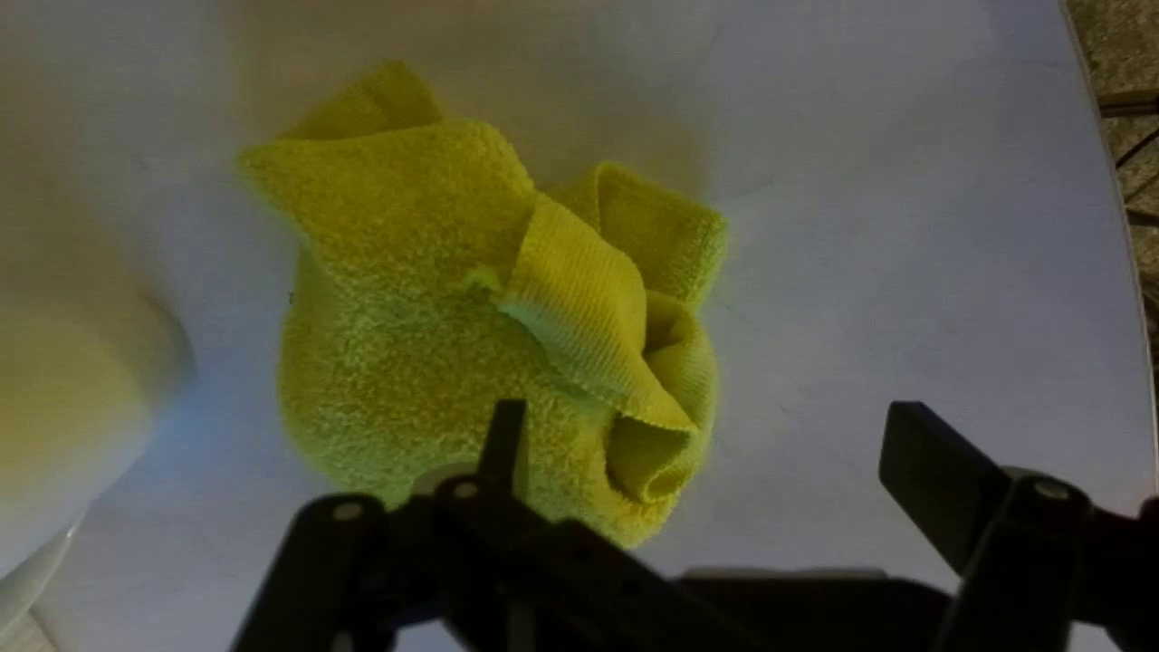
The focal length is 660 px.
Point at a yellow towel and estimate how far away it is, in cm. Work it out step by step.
Location: (489, 291)
Opposite edges: (302, 242), (709, 433)
Size in pixels = sqrt((709 - 302)^2 + (433 - 242)^2) = 450 px
Real size: about 13.4 cm
Depth = focal length * real size / size in pixels = 660 * 13.4 / 450 = 19.7 cm
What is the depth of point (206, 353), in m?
0.259
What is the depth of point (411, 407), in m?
0.190
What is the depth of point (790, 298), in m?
0.251
